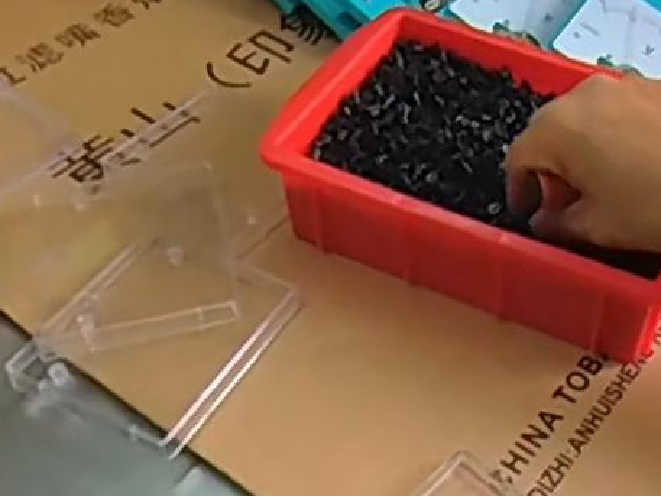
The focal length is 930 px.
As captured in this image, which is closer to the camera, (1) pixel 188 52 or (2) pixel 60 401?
(2) pixel 60 401

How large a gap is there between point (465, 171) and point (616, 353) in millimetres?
114

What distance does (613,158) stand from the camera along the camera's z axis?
1.139 feet

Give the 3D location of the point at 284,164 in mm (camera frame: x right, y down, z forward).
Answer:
(-19, -37, 427)

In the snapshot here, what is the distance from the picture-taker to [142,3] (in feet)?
2.03

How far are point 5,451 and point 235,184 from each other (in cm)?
16.0

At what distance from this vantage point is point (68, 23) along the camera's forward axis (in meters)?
0.61

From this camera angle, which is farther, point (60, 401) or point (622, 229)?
point (60, 401)

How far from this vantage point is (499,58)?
480 mm

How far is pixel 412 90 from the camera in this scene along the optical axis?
47.6 centimetres

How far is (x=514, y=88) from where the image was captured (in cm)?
47.5

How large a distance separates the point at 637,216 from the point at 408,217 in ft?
0.34

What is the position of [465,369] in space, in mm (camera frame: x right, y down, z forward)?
(60, 54, 408)

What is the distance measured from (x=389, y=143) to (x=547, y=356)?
129 millimetres

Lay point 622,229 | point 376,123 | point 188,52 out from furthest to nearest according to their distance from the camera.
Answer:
point 188,52 → point 376,123 → point 622,229

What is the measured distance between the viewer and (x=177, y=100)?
0.55 meters

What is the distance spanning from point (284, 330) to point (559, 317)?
0.12 m

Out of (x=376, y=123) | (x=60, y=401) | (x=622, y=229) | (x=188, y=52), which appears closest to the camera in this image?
(x=622, y=229)

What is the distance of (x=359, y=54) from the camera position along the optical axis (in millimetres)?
478

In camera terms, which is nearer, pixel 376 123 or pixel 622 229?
pixel 622 229

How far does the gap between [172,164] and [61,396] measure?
0.439 feet

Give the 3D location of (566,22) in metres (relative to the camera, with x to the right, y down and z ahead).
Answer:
(0.135, -0.130, 0.522)

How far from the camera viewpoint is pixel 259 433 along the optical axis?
39.5cm
